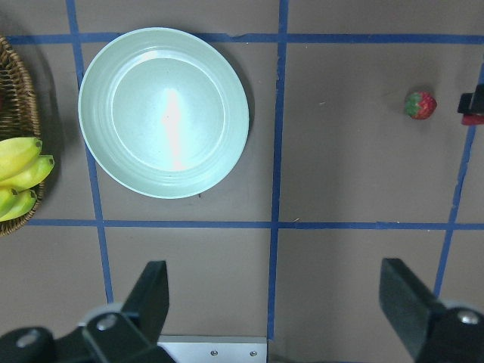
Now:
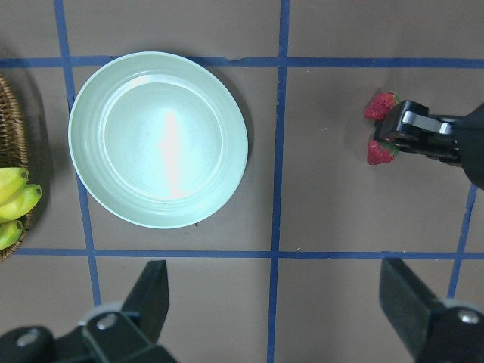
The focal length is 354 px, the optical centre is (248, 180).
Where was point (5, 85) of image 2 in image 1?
[18, 59]
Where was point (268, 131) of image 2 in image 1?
[269, 106]
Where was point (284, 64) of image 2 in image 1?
[284, 40]
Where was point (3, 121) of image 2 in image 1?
[16, 96]
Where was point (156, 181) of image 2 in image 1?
[162, 154]
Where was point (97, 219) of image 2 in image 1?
[106, 190]
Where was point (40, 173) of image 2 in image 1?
[51, 146]
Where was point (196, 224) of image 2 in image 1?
[199, 195]
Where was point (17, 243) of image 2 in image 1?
[30, 212]
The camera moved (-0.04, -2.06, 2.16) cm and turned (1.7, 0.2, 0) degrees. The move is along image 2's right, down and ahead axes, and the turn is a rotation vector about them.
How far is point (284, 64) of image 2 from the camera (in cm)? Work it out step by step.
In image 1: (284, 40)
Lens distortion: small
Without the rotation = (284, 40) rotated by (-1.7, -0.2, 0) degrees = (282, 52)
Parallax in y = 52 - 64 = -12 px
Pixels from centre = 52 - 180 = -128 px
Depth = (focal length * move down - pixels from centre * move ahead) / parallax = (354 * (-2.06) - (-128) * 2.16) / (-12) = (-729.24 - (-276.48)) / (-12) = -452.76 / (-12) = 37.7 cm
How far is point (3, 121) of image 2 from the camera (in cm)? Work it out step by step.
In image 1: (16, 96)
Lens distortion: small
Without the rotation = (16, 96) rotated by (-1.7, -0.2, 0) degrees = (16, 107)
Parallax in y = 107 - 121 = -14 px
Pixels from centre = 107 - 180 = -73 px
Depth = (focal length * move down - pixels from centre * move ahead) / parallax = (354 * (-2.06) - (-73) * 2.16) / (-14) = (-729.24 - (-157.68)) / (-14) = -571.56 / (-14) = 40.8 cm
